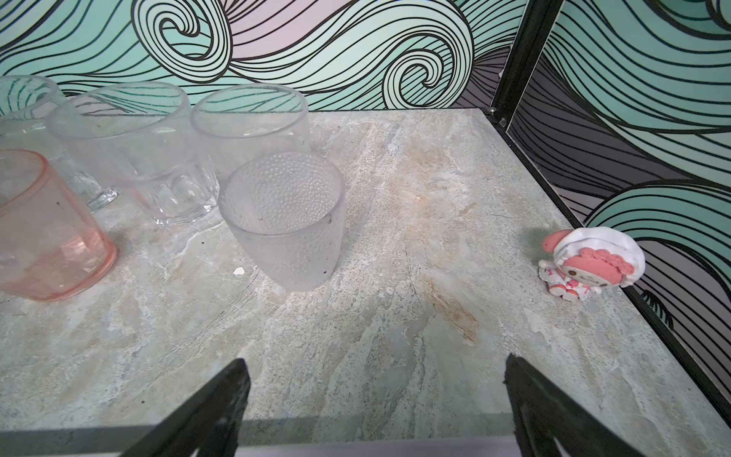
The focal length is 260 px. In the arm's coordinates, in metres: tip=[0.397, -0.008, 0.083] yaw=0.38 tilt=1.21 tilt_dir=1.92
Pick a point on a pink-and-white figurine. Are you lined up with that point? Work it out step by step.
Pink-and-white figurine: pixel (589, 263)
Where the gripper would land if it went straight down: (364, 412)
Gap right in the image ~ 0.148 m
Gap up in the image ~ 0.070 m
Image right, in the arm's axes = (cos(yaw), sin(yaw)) = (cos(0.38), sin(0.38)) = (0.929, 0.371)
Image up, in the arm's axes = (-sin(yaw), cos(yaw)) = (-0.371, 0.929)
Move = gap right * image right + gap up * image up = 0.148 * (0.929, 0.371) + 0.070 * (-0.371, 0.929) = (0.112, 0.120) m
Goal = tip + move = (0.397, -0.008) + (0.112, 0.120) = (0.509, 0.112) m
Length of the move = sqrt(0.112**2 + 0.120**2) = 0.164 m
Lined up (within 0.02 m)? 0.164 >= 0.02, so no
